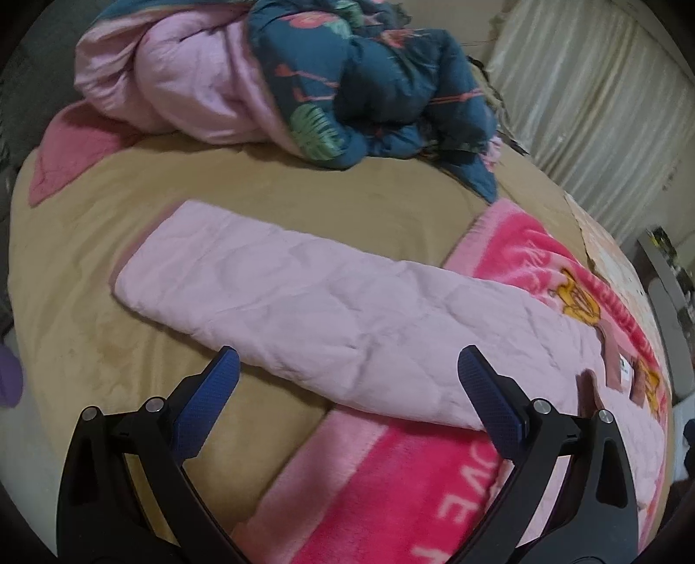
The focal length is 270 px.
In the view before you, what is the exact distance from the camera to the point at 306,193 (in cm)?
38.8

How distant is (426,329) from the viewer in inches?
8.79

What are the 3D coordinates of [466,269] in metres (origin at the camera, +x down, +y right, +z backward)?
(-0.018, 0.171, -0.360)

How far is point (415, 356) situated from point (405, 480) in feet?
0.327

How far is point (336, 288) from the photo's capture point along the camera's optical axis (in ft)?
0.808

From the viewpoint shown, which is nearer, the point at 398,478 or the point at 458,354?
the point at 398,478

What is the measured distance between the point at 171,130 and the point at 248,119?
7.38 inches

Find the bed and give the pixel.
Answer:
(108, 226)

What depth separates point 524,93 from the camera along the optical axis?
158.8 centimetres

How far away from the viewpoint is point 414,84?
0.414m

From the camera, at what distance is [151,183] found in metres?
0.317

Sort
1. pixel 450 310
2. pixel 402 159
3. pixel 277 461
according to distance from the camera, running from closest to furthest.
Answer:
pixel 277 461, pixel 450 310, pixel 402 159

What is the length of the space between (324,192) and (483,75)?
2372 millimetres

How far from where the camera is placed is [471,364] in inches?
3.89

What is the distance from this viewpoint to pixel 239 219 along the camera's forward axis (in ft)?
0.924

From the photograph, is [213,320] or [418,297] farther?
[418,297]

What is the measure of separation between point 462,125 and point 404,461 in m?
0.618

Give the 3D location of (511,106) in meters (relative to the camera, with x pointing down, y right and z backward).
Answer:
(-1.617, 1.525, -1.748)
